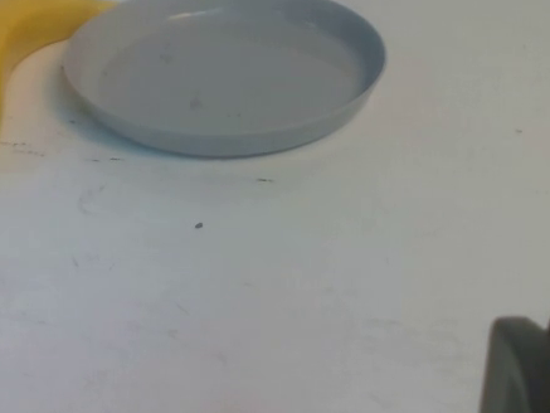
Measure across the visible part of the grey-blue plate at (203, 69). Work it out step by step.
True size: about 18.5 cm
Edge pixels: (66, 78), (384, 62)
Apparent size = sqrt((384 - 66)^2 + (78 - 62)^2) = 318 px
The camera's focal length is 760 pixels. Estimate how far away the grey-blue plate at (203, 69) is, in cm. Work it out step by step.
Distance from the camera = focal length * true size / apparent size = 760 * 18.5 / 318 = 44.2 cm
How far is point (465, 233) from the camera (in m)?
0.360
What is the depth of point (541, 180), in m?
0.392
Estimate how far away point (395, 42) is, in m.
0.507
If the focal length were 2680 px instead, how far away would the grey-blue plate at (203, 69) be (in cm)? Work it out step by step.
Distance from the camera = focal length * true size / apparent size = 2680 * 18.5 / 318 = 155.9 cm
